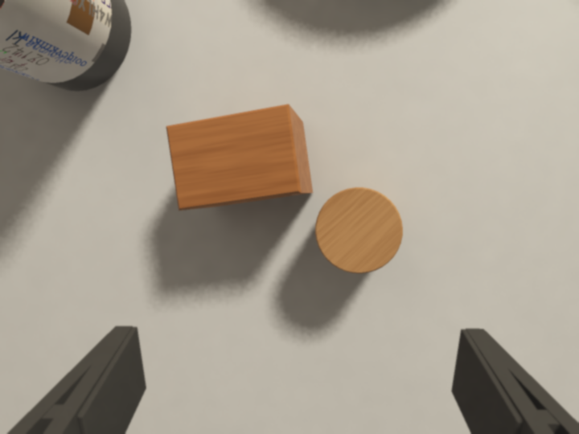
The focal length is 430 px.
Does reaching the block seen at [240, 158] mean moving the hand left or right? Left
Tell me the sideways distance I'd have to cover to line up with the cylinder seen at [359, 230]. Right by 2 centimetres
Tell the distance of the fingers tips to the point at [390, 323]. 8 centimetres
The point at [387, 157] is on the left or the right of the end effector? Right
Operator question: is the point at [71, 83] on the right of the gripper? Nope
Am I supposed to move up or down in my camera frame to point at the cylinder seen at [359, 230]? Up
